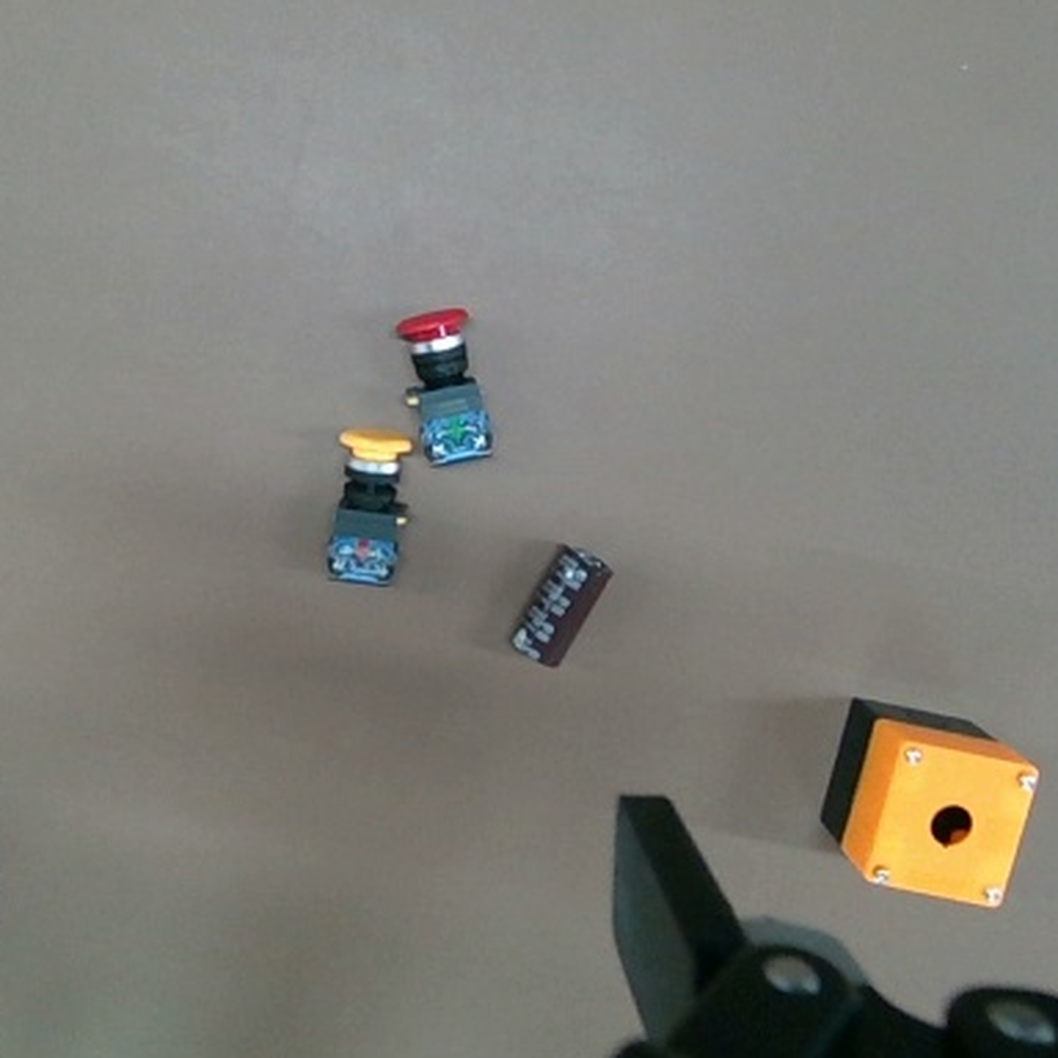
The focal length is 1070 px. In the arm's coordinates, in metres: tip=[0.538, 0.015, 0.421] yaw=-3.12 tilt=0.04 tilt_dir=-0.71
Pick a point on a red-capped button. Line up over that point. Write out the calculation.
Red-capped button: pixel (428, 326)
Where the gripper would land: (380, 479)
Gap right in the image ≈ 0.026 m
Gap up in the image ≈ 0.080 m
Image right, in the arm's axes = (cos(yaw), sin(yaw)) = (cos(-3.12), sin(-3.12)) = (-1.000, -0.022)
Image up, in the arm's axes = (-sin(yaw), cos(yaw)) = (0.022, -1.000)
Move = gap right * image right + gap up * image up = 0.026 * (-1.000, -0.022) + 0.080 * (0.022, -1.000) = (-0.024, -0.081) m
Target = tip + move = (0.538, 0.015) + (-0.024, -0.081) = (0.514, -0.066) m
Length of the move = sqrt((-0.024)^2 + (-0.081)^2) = 0.084 m
Lined up to begin with (within 0.02 m)? 0.084 >= 0.02, so no
